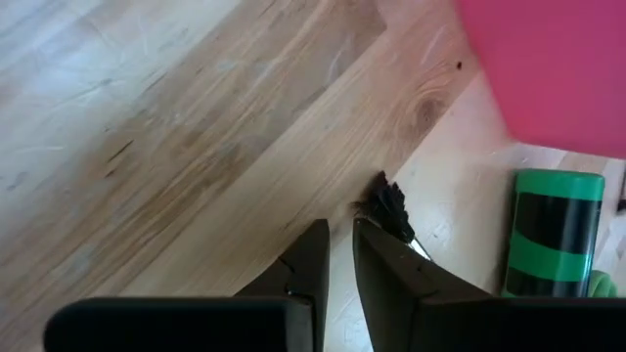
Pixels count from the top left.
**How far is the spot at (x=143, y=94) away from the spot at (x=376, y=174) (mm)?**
75

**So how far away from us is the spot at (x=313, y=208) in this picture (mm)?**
102

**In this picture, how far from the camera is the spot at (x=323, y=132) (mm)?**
100

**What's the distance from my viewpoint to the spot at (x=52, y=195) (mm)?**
71

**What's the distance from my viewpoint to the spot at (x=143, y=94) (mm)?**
78

